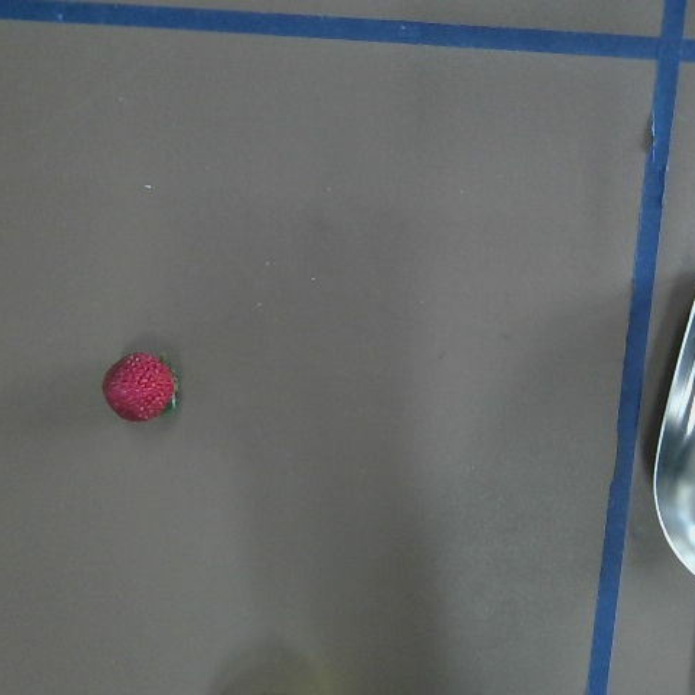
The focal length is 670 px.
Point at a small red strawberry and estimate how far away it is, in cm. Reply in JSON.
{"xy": [139, 384], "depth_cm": 31.1}
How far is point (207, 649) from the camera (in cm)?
34.3
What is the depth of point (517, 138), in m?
0.31
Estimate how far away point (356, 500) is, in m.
0.33
